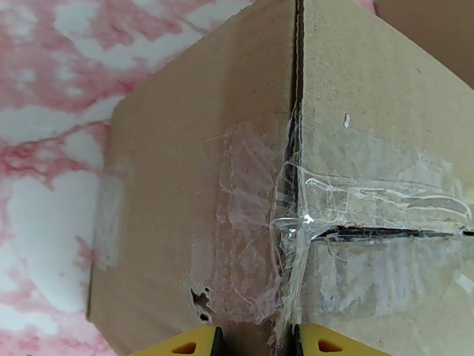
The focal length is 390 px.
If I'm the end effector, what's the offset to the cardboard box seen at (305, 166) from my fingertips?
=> right 1.8 cm, then up 3.9 cm, then forward 1.5 cm
